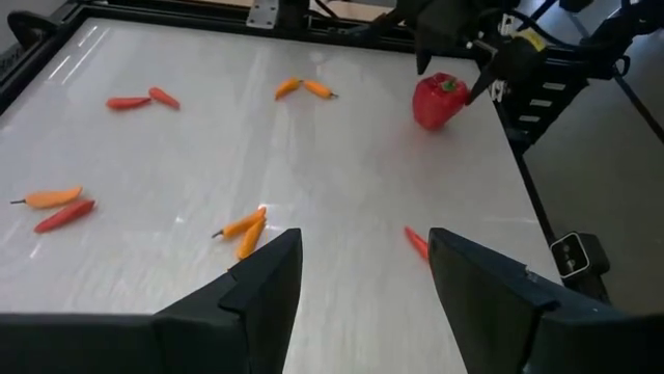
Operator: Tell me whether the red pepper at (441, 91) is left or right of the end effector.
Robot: For alignment with the red pepper at (441, 91), the direction of travel is right.
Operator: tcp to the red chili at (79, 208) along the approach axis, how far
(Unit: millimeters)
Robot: Counting only the direction the gripper points, the red chili at (79, 208) is ahead of the jaw tips by 239 mm.
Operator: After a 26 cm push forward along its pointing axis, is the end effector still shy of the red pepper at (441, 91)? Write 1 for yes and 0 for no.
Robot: 1
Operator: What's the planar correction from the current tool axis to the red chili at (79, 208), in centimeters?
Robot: The sideways and vertical offset from the gripper's axis to the red chili at (79, 208) is 29 cm left and 9 cm down.
